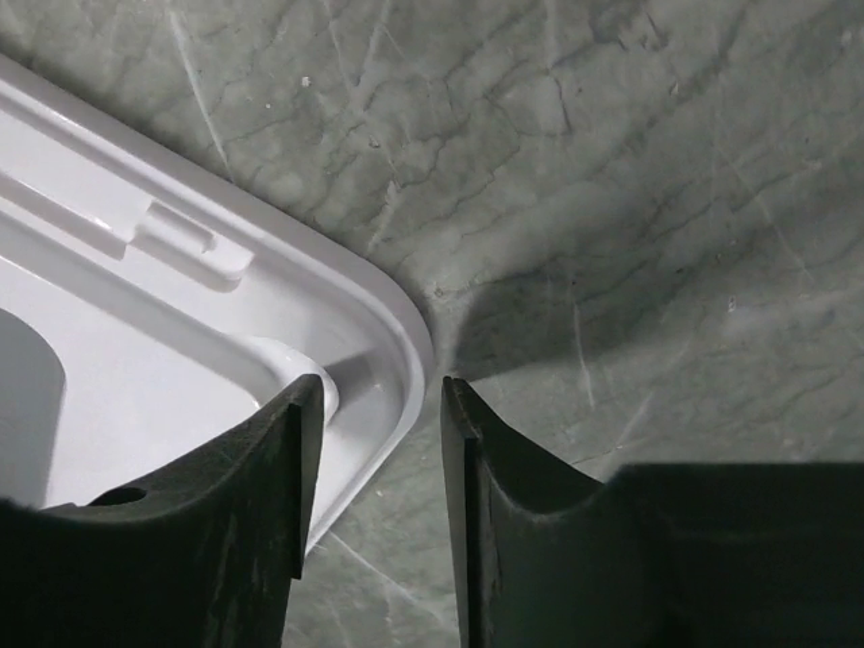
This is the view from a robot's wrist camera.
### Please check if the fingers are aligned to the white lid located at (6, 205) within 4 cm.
no

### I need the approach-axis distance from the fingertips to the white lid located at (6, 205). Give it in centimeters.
2.9 cm ahead.

